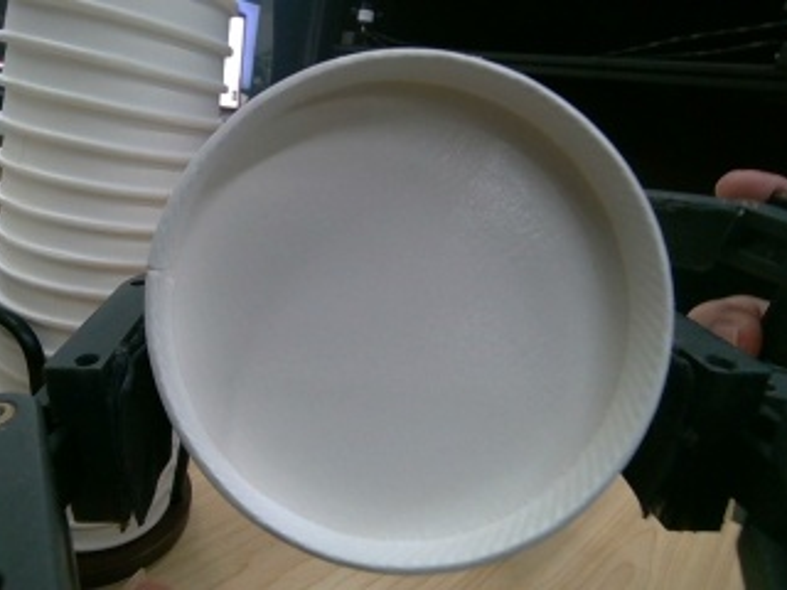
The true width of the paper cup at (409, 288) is 6.9 centimetres.
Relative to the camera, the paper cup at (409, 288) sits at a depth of 7.9 centimetres.
